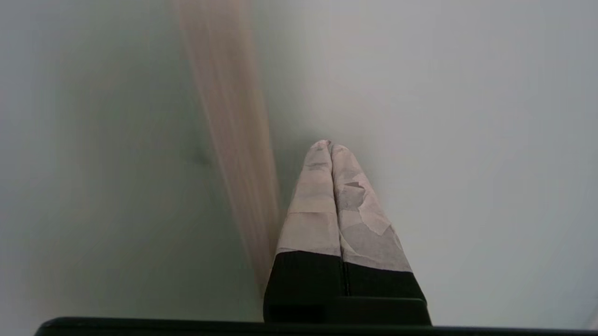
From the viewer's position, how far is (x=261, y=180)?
16.1 cm

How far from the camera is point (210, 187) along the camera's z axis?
165 mm

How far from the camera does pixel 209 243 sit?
0.546 ft
